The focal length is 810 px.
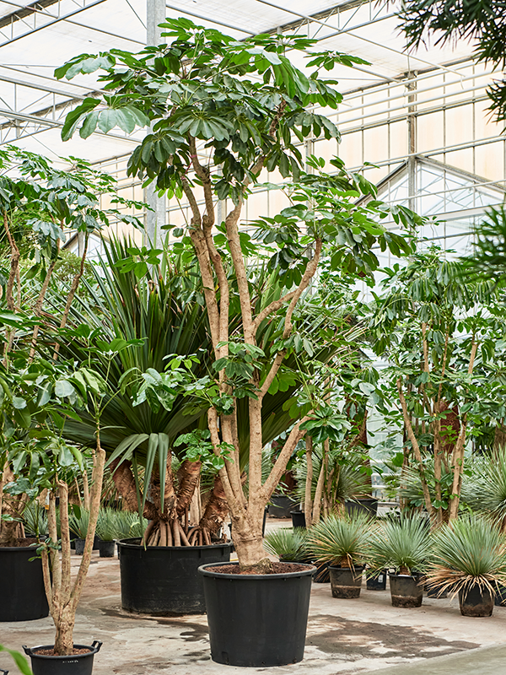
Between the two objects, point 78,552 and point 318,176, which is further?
point 78,552

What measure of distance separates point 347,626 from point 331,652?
0.64m

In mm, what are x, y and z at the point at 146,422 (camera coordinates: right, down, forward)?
(-561, 446, 4250)

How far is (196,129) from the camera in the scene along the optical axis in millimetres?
3117

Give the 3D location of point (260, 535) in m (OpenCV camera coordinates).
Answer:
(0.03, 0.92, 3.76)

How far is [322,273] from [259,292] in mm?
1596

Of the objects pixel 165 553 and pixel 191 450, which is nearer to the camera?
pixel 191 450

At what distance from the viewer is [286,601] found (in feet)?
11.8

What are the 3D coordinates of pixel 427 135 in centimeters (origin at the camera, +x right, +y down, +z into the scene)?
(253, -292, 1169)

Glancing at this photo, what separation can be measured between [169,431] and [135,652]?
44.0 inches

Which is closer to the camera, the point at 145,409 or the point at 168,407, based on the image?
the point at 168,407

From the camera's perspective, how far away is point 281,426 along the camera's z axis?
4438 millimetres

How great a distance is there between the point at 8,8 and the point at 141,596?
28.9ft

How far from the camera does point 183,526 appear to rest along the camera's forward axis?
5.02 meters

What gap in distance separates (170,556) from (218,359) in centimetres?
168

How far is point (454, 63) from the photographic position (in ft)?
37.3

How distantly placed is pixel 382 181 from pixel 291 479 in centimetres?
467

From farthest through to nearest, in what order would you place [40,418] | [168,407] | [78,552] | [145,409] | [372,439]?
[372,439] > [78,552] > [145,409] > [168,407] > [40,418]

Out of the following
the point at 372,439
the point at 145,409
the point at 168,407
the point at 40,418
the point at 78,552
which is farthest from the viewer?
the point at 372,439

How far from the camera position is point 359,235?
10.9 ft

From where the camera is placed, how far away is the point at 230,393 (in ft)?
12.2

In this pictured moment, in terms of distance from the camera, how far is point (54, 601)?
3.21 metres

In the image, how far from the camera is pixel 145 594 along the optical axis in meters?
4.77
